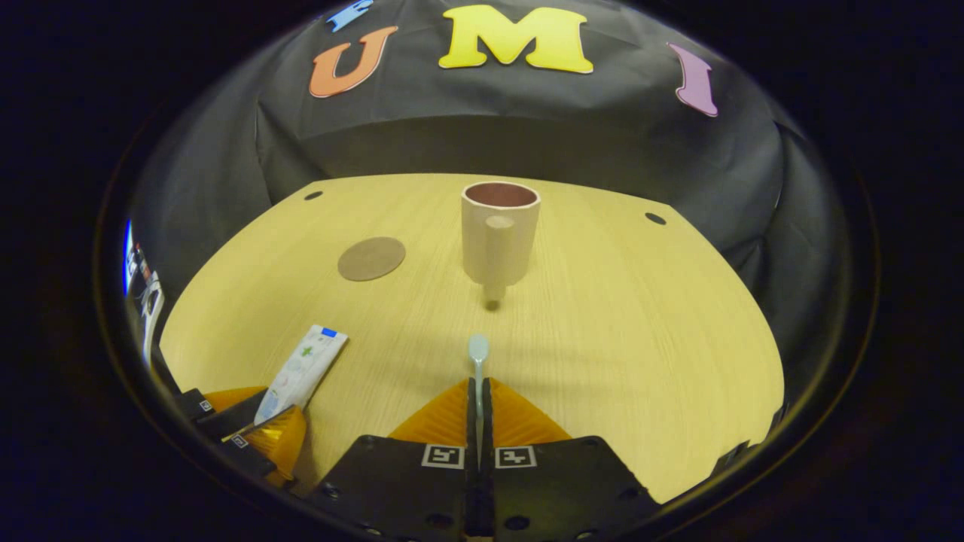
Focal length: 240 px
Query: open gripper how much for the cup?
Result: Approximately 2.9 inches
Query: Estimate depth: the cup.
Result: Approximately 7.2 inches
